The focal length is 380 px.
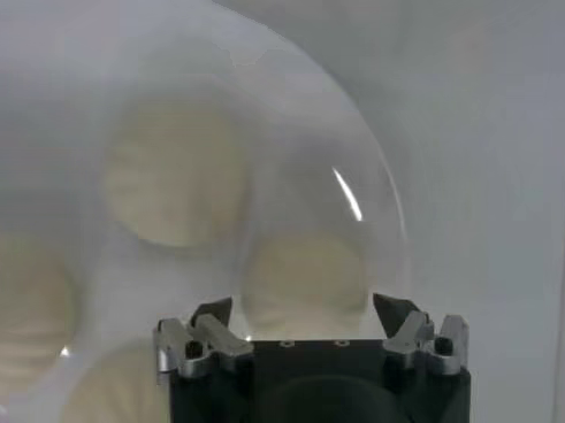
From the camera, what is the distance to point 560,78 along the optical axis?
324mm

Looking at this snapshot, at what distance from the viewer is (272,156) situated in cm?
23.5

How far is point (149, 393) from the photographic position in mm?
218

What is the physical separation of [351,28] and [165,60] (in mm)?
133

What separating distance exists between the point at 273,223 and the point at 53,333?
136mm

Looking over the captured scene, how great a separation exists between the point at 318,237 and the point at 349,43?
137 mm

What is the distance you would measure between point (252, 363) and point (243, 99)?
0.483 feet

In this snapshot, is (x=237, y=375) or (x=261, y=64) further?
(x=261, y=64)

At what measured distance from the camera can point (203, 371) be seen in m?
0.143

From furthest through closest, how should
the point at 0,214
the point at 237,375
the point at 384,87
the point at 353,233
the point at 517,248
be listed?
the point at 517,248
the point at 384,87
the point at 353,233
the point at 0,214
the point at 237,375

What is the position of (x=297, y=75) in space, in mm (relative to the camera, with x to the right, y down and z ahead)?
(9, -80, 223)

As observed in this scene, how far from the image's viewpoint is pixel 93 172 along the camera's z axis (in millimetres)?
210

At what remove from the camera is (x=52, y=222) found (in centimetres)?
20.4

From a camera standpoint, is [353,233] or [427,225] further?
[427,225]

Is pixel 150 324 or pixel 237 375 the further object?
pixel 150 324

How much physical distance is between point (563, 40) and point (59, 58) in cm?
38.7

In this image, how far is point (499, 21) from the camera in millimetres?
304

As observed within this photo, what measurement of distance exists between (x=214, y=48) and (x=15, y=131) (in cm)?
11.2

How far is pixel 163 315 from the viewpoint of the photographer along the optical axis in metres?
0.222

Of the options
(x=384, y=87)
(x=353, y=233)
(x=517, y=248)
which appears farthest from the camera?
(x=517, y=248)

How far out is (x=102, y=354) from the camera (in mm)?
212

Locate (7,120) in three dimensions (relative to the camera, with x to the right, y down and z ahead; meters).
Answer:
(-0.138, -0.046, 0.192)

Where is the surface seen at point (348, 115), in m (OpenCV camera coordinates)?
(0.040, -0.059, 0.232)
